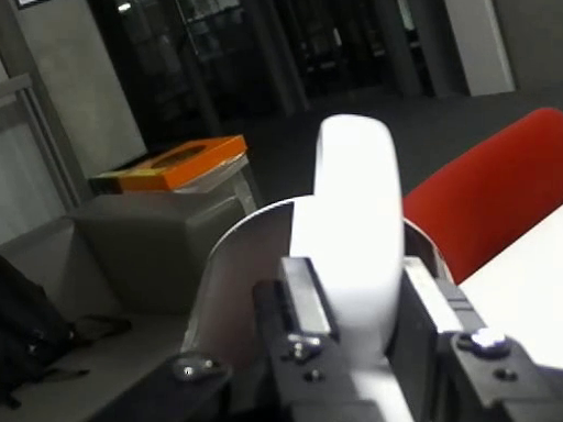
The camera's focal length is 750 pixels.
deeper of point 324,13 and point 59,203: point 324,13
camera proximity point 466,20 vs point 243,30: point 466,20
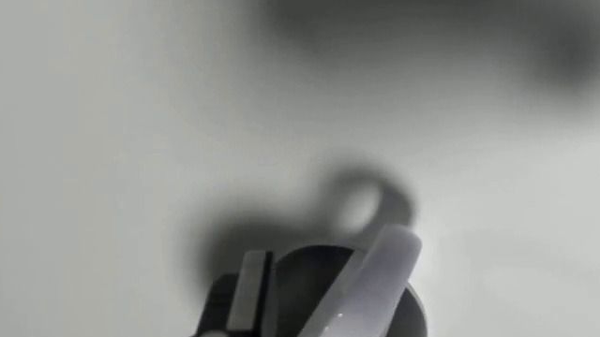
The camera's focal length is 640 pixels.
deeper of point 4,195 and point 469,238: point 4,195
